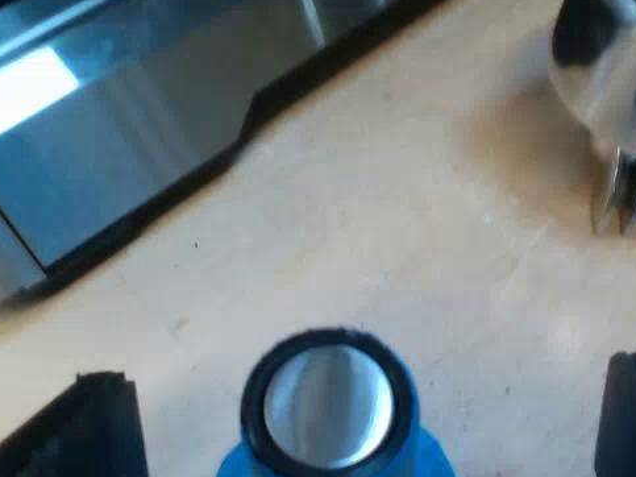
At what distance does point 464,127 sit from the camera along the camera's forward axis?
0.228 metres

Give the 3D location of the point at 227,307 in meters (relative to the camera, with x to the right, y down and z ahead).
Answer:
(-0.022, 0.017, 0.197)

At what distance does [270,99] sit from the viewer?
23.6 centimetres

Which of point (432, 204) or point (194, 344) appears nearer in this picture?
point (194, 344)

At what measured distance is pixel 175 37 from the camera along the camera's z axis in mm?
180

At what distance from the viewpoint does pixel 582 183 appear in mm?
216

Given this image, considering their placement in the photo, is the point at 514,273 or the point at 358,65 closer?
the point at 514,273

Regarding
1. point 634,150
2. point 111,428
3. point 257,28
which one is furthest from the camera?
point 257,28

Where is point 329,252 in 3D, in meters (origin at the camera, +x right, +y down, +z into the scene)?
(0.003, 0.004, 0.206)

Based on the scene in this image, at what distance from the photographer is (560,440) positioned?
17.6cm

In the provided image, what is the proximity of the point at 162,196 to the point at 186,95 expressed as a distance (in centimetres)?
3.4

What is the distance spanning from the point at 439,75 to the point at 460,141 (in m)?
0.026

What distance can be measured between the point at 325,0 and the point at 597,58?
72mm

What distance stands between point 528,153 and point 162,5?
4.17 inches

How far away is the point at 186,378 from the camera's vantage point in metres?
0.187

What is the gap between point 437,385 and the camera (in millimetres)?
184

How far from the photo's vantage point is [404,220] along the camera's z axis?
211mm
